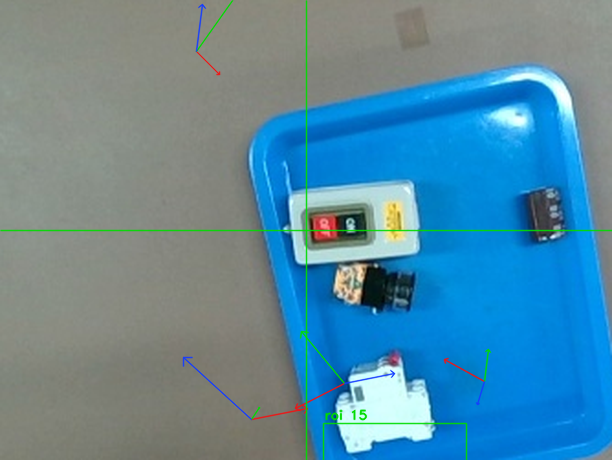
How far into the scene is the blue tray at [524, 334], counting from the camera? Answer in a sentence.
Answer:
Seen from the camera, the blue tray at [524, 334] lies at a depth of 23.5 in.
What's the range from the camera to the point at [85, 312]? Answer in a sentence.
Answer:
From the look of it, the point at [85, 312] is 25.5 in from the camera.
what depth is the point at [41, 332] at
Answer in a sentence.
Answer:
Looking through the camera, the point at [41, 332] is about 25.7 in away.
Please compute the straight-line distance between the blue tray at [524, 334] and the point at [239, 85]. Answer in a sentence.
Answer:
From the blue tray at [524, 334] to the point at [239, 85] it is 12.7 in.
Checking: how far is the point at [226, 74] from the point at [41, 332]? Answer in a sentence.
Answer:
A string stretched from the point at [226, 74] to the point at [41, 332] would measure 11.0 in.
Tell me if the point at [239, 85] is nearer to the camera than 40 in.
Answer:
yes
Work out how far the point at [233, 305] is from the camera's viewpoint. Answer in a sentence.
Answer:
From the viewpoint of this photo, the point at [233, 305] is 24.8 in away.
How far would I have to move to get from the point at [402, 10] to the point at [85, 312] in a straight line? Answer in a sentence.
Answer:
The distance separating the point at [402, 10] and the point at [85, 312] is roughly 14.7 in.
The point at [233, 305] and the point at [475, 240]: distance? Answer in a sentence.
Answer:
The vector from the point at [233, 305] to the point at [475, 240] has a length of 8.5 in.
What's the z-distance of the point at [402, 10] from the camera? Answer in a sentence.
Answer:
The point at [402, 10] appears at a camera distance of 23.4 in.
